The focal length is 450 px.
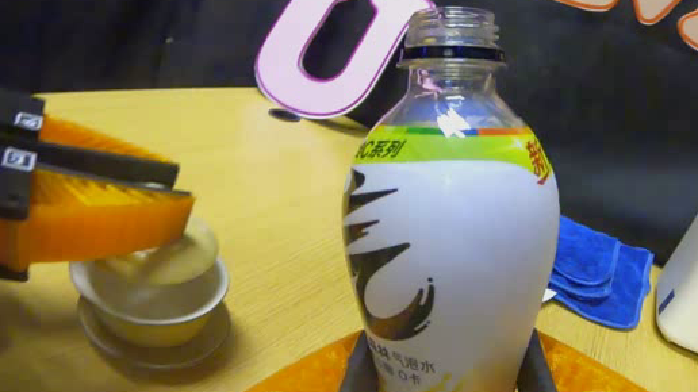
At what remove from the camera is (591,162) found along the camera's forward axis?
560 mm

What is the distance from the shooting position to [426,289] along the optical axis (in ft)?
0.328

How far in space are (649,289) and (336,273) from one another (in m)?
0.400

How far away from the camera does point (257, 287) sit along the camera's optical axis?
1.172 feet

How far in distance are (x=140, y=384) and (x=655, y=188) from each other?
0.652 metres

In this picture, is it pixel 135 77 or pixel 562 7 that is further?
pixel 135 77

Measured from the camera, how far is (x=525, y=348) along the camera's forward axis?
11.8 centimetres

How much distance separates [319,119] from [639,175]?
1.868ft

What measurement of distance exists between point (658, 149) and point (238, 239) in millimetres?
556

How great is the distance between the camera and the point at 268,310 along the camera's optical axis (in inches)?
13.04

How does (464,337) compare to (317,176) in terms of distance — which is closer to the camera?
(464,337)

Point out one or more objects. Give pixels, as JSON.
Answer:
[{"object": "water bottle", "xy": [452, 250]}, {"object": "teacup", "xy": [152, 298]}]

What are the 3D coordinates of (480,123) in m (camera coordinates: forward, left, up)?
(0.100, -0.032, 0.020)

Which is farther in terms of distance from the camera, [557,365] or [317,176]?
[317,176]

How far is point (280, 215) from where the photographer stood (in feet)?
1.606

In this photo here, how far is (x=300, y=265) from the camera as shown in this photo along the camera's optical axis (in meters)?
0.402

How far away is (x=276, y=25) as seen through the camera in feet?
2.448

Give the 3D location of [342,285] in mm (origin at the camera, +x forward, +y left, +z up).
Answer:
(381, 8, -91)
